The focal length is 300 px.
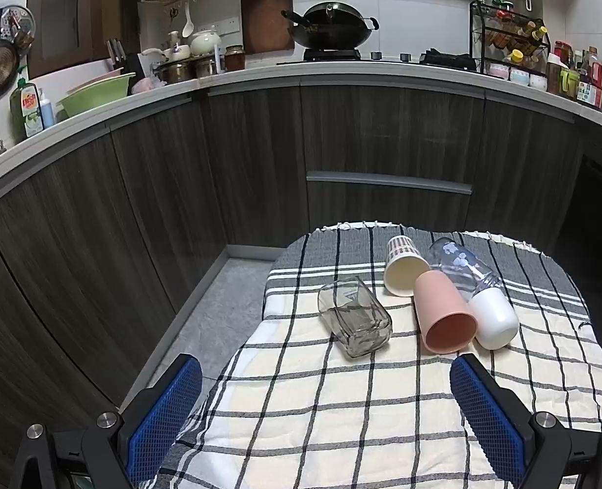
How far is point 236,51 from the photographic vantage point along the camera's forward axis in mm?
1226

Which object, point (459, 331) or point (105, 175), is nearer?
point (459, 331)

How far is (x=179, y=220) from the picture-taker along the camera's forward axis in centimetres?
98.5

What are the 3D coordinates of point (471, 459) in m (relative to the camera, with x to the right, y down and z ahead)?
(0.176, 0.224, 0.220)

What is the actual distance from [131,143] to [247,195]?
537 mm

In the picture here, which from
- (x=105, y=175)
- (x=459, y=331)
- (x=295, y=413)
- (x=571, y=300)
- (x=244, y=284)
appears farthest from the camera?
(x=244, y=284)

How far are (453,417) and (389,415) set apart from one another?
7.7 cm

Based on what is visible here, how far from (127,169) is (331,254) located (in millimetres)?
604

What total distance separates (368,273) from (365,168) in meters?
0.597

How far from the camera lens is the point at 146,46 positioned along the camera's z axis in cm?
122.9

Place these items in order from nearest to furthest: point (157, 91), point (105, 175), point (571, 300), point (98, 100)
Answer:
point (571, 300)
point (105, 175)
point (157, 91)
point (98, 100)

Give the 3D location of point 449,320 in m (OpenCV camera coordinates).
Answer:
(0.199, 0.101, 0.363)

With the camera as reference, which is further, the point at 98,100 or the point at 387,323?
the point at 98,100

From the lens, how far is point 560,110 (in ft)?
2.119

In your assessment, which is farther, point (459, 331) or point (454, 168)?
point (454, 168)

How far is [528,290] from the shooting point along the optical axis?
0.418 metres

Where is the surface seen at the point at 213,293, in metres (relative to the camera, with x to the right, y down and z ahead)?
(-0.369, 0.198, 1.220)

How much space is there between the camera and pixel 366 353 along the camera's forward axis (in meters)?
0.361

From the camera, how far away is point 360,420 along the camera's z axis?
286 mm

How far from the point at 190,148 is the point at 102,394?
0.842 meters

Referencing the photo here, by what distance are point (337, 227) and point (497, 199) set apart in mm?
688

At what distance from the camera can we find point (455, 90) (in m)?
0.759

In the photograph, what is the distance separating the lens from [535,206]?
0.859 m
